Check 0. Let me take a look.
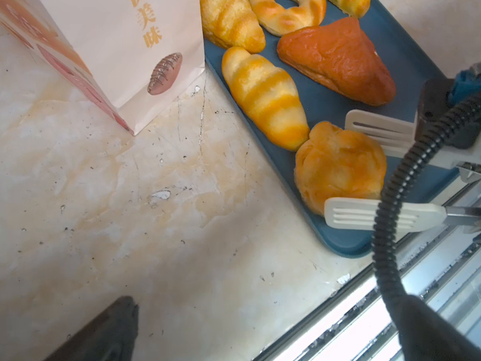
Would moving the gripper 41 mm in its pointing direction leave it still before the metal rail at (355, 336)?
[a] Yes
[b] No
[a] Yes

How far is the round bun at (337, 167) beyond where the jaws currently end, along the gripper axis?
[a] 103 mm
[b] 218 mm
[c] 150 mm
[c] 150 mm

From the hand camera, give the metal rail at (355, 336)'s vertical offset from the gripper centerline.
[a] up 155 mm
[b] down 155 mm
[b] down 155 mm

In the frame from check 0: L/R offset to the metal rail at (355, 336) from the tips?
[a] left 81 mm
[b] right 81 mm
[b] right 81 mm

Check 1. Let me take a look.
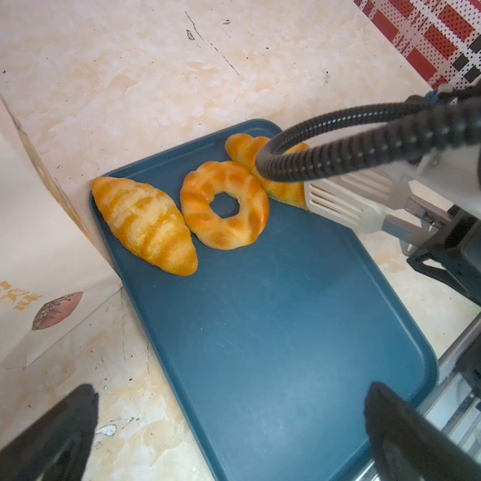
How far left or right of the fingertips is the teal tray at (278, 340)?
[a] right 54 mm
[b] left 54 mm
[a] right 54 mm

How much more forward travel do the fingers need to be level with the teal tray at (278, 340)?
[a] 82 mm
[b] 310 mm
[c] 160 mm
[c] 160 mm

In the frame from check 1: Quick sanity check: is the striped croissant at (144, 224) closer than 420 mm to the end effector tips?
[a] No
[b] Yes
[b] Yes

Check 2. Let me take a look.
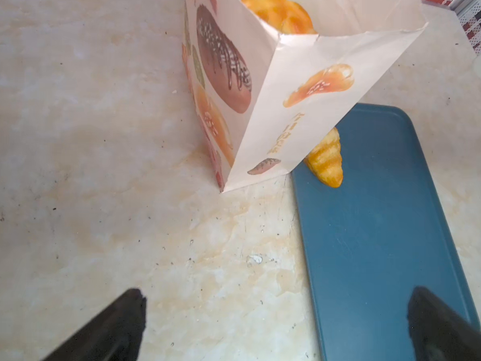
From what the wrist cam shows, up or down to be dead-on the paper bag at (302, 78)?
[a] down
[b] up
[b] up

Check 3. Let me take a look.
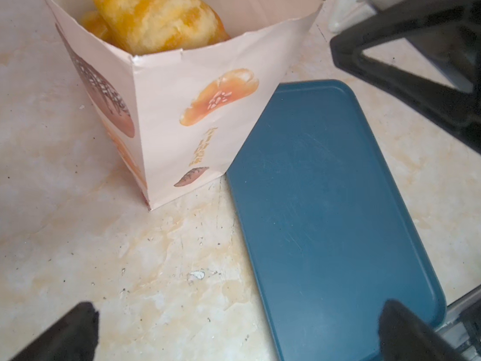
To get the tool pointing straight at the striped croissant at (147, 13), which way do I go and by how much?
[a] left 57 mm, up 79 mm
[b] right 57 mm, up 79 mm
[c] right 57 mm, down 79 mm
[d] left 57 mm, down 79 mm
[a] left 57 mm, up 79 mm

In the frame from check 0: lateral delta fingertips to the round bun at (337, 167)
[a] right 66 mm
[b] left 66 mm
[a] right 66 mm

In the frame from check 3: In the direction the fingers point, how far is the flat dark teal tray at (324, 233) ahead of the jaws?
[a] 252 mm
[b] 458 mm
[a] 252 mm

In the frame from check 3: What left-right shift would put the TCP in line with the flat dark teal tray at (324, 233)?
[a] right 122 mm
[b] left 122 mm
[a] right 122 mm

